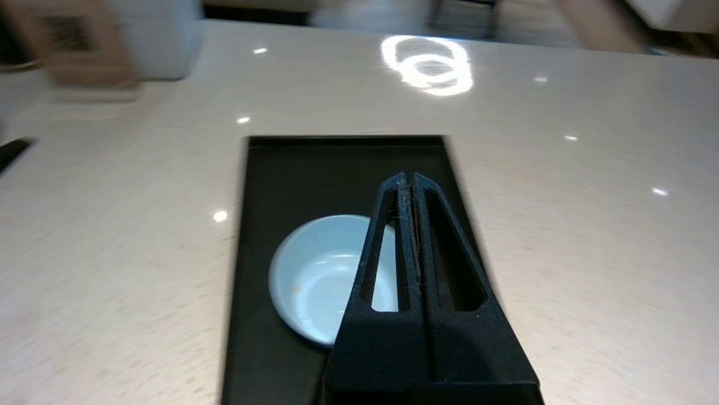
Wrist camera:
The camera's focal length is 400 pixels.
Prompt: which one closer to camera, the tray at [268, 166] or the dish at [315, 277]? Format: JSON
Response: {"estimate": "dish"}

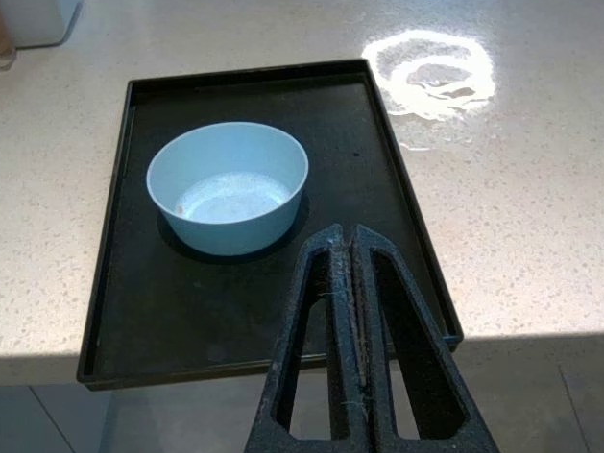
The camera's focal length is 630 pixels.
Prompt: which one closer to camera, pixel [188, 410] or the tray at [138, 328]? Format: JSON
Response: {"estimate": "tray at [138, 328]"}

